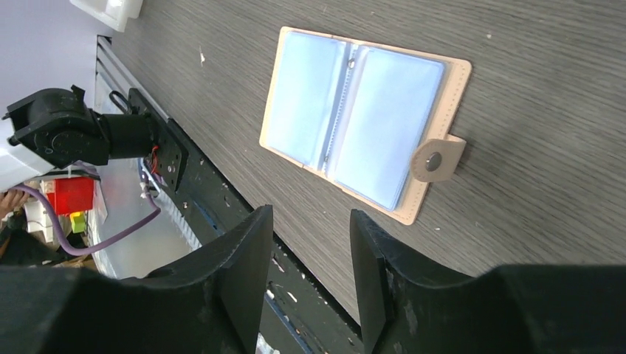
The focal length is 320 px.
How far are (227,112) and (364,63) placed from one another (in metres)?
0.18

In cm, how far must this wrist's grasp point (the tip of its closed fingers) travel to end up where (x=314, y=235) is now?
12.6

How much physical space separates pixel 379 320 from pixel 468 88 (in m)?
0.14

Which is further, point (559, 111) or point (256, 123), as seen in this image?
point (256, 123)

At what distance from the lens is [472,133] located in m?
0.18

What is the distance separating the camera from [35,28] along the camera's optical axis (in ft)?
1.80

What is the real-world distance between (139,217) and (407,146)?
1.726 feet

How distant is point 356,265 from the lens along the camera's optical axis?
0.12 metres

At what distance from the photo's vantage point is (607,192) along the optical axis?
0.462 ft

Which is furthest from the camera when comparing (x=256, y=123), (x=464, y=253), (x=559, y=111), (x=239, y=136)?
(x=239, y=136)

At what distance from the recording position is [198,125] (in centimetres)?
38.6

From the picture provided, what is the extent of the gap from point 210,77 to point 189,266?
1.050 ft

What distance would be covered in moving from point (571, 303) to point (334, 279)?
0.24 meters

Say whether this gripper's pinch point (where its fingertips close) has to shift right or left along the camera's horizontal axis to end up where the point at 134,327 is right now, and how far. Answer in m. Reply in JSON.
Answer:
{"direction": "left", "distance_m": 0.022}

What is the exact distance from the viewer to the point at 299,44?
0.24 m

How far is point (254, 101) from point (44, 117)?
0.24 metres

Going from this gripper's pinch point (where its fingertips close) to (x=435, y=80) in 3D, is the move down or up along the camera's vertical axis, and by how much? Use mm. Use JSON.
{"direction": "up", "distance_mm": 73}

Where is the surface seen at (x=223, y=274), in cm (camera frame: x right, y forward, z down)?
(-2.2, 7.5, 2.3)

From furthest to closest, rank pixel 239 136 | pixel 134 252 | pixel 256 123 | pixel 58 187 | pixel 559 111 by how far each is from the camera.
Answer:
1. pixel 58 187
2. pixel 134 252
3. pixel 239 136
4. pixel 256 123
5. pixel 559 111

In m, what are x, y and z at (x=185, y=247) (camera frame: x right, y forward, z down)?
(-0.180, 0.444, 0.097)

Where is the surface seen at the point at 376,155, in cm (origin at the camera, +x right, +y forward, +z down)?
(4.1, 21.3, -1.5)

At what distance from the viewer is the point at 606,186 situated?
14.0 cm

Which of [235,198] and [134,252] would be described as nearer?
[235,198]

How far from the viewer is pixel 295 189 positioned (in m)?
0.28

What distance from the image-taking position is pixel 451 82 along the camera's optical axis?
0.584 ft

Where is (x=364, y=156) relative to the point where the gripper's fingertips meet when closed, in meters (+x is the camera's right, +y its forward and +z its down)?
(0.037, 0.069, -0.032)

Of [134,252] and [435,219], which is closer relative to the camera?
[435,219]
